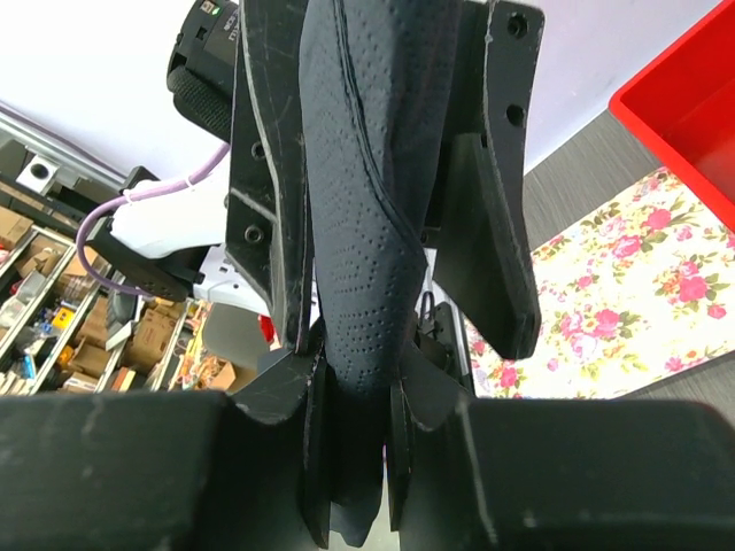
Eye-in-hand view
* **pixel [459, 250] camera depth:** 0.149 meters.
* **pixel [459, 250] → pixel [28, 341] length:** 4.278 meters.
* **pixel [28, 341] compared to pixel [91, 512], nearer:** Pixel [91, 512].
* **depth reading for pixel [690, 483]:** 0.031 meters.
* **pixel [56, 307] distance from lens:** 3.654 meters.
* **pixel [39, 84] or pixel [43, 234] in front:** Pixel [39, 84].
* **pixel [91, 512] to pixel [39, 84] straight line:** 0.822 meters.
